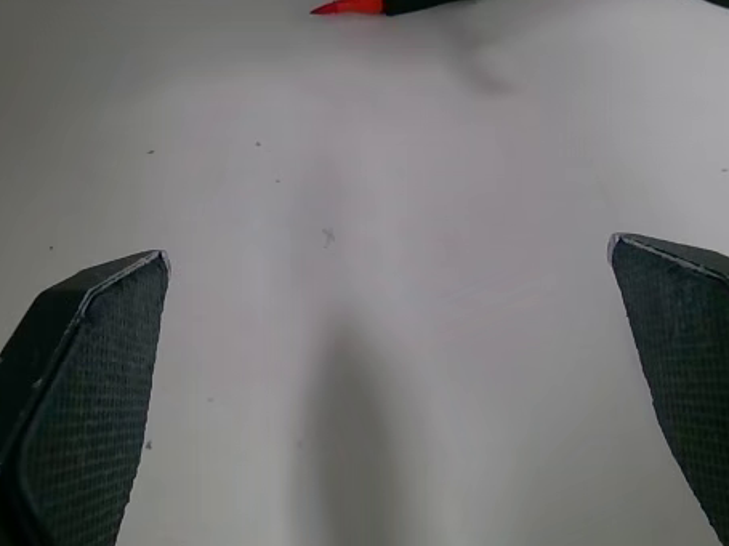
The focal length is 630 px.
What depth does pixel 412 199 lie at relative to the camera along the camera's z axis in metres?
0.187

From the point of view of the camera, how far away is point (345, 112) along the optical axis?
204 mm

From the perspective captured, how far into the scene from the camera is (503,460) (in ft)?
0.474

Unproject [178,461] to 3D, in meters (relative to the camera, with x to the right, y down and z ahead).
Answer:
(-0.041, 0.041, 0.139)

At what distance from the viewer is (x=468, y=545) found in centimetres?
13.5

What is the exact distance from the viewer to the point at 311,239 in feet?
0.580

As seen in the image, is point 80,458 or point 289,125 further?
point 289,125

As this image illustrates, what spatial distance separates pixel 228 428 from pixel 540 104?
0.475 feet

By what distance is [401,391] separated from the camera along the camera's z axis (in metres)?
0.153

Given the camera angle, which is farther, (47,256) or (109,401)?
(47,256)

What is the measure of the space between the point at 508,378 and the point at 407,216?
0.055m

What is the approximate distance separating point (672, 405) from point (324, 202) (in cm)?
11.6

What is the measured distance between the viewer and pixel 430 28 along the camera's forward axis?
231mm

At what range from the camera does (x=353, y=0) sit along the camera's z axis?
22.9 centimetres

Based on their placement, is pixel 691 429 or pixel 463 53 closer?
pixel 691 429

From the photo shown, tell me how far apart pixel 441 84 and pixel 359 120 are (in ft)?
0.110

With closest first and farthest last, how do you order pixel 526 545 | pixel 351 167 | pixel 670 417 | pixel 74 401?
pixel 74 401
pixel 670 417
pixel 526 545
pixel 351 167

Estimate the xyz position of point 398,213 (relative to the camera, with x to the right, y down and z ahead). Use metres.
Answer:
(0.010, -0.017, 0.184)

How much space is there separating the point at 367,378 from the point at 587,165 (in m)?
0.100

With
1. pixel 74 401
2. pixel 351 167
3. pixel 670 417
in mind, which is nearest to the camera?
pixel 74 401

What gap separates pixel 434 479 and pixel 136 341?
8.2cm

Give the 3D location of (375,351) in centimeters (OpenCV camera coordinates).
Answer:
(0.3, 1.9, 15.9)

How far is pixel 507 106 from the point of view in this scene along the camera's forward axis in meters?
0.210
